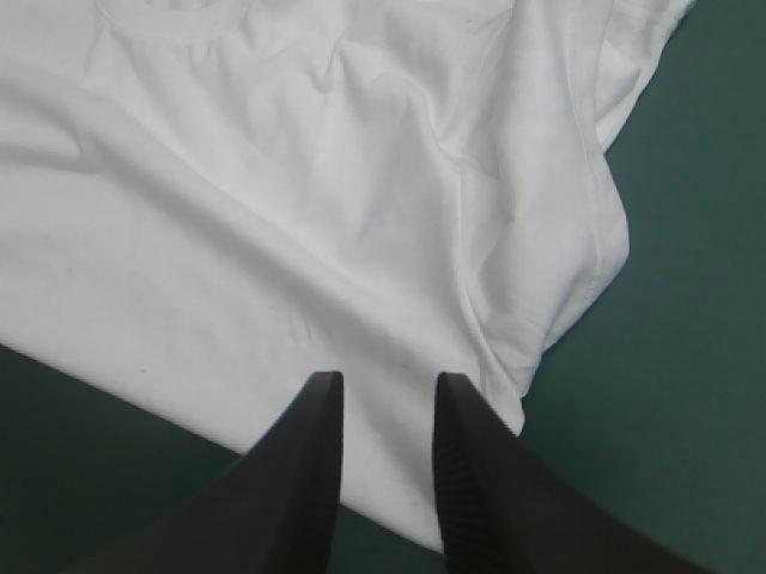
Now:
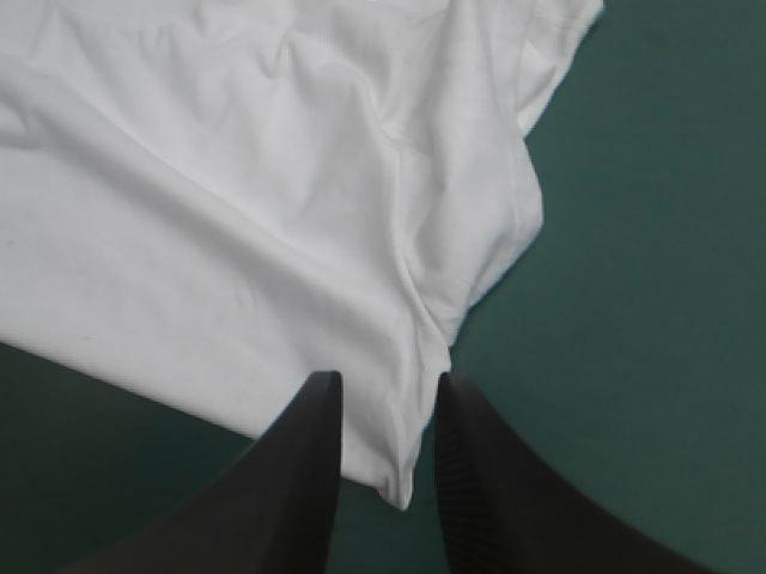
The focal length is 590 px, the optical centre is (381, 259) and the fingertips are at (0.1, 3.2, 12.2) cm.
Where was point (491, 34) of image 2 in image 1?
[563, 36]
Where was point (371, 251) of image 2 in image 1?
[432, 287]
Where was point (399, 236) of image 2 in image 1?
[462, 270]
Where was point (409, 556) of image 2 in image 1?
out of view
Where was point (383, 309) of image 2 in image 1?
[445, 351]
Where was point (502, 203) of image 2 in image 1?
[580, 233]
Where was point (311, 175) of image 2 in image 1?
[366, 199]
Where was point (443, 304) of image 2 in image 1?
[513, 350]
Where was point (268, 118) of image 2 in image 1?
[320, 137]
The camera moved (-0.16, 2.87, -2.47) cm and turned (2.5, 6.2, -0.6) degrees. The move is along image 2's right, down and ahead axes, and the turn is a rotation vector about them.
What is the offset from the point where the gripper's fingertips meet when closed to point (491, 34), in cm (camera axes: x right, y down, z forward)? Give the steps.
Match in image 1: (563, 36)
Lens distortion: small
Without the rotation = (563, 36) rotated by (-2.5, -6.2, 0.6) degrees = (495, 72)
Shift in y = 72 - 34 = 38 px
Pixels from centre = 72 - 259 = -187 px
Depth = (focal length * move down - pixels from centre * move ahead) / shift = (590 * 2.87 - (-187) * (-2.47)) / 38 = (1693.3 - 461.89) / 38 = 1231.41 / 38 = 32.4 cm
Right of the camera = (x - centre x) * depth / focal length = (491 - 381) * 32.4 / 590 = 6.0 cm
Down from the camera = (y - centre y) * depth / focal length = (34 - 259) * 32.4 / 590 = -12.4 cm
Offset = (right, down, depth) - fingertips = (6.0, -12.4, 32.4) - (0.1, 3.2, 12.2) = (5.9, -15.6, 20.2) cm
Is that point where the fingertips would close? no
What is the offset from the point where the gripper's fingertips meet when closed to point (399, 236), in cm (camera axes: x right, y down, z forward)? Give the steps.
Match in image 1: (462, 270)
Lens distortion: small
Without the rotation = (462, 270) rotated by (-2.5, -6.2, 0.6) degrees = (397, 296)
Shift in y = 296 - 236 = 60 px
Pixels from centre = 296 - 259 = 37 px
Depth = (focal length * move down - pixels from centre * move ahead) / shift = (590 * 2.87 - 37 * (-2.47)) / 60 = (1693.3 - (-91.39)) / 60 = 1784.69 / 60 = 29.7 cm
Right of the camera = (x - centre x) * depth / focal length = (399 - 381) * 29.7 / 590 = 0.9 cm
Down from the camera = (y - centre y) * depth / focal length = (236 - 259) * 29.7 / 590 = -1.2 cm
Offset = (right, down, depth) - fingertips = (0.9, -1.2, 29.7) - (0.1, 3.2, 12.2) = (0.8, -4.4, 17.5) cm
Is that point where the fingertips would close? no
